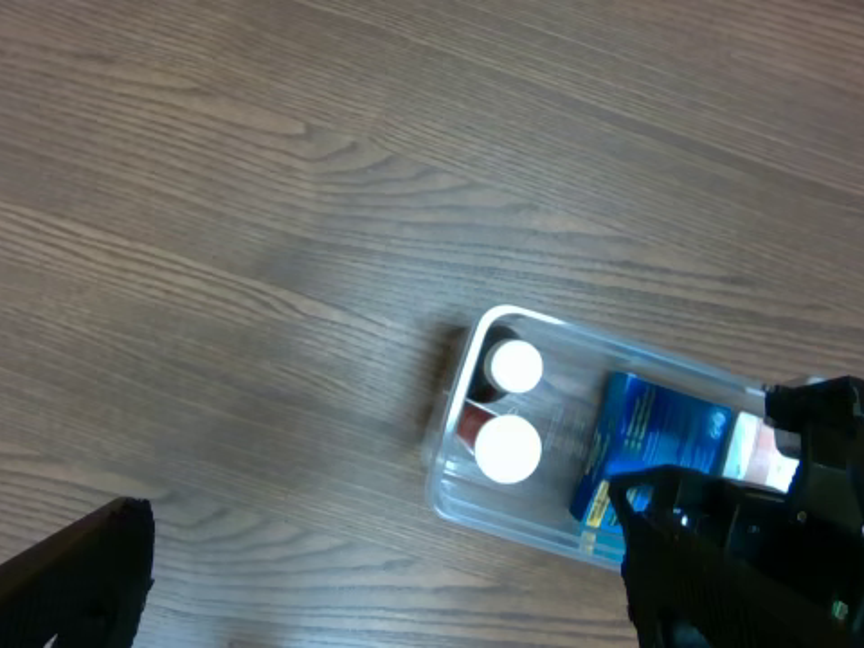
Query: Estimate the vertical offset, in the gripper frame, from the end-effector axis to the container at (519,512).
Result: Down by 9.7 in.
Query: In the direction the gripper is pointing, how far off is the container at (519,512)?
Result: About 10.3 in.
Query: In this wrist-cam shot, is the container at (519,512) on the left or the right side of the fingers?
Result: Right.
